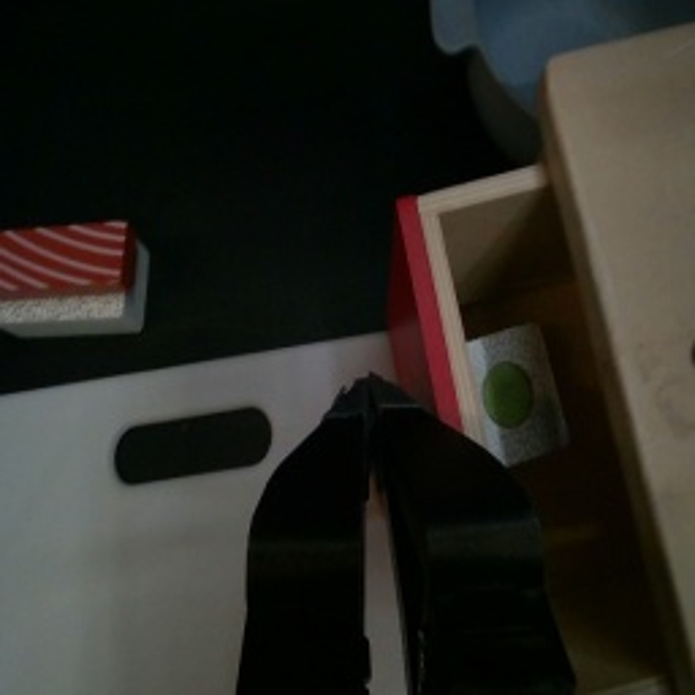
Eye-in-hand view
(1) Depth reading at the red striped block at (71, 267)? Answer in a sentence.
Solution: Measured from the camera, the red striped block at (71, 267) is 21.3 cm away.
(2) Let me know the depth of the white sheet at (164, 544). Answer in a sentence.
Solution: From the lens, the white sheet at (164, 544) is about 20.6 cm away.
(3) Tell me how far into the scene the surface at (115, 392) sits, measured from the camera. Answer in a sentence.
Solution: From the lens, the surface at (115, 392) is about 22.3 cm away.
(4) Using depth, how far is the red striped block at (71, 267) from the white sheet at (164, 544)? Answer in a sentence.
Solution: The vector from the red striped block at (71, 267) to the white sheet at (164, 544) has a length of 11.4 cm.
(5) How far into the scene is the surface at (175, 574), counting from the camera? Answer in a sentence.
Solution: The depth of the surface at (175, 574) is 20.3 cm.
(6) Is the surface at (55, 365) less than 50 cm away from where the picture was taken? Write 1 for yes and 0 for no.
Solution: 1
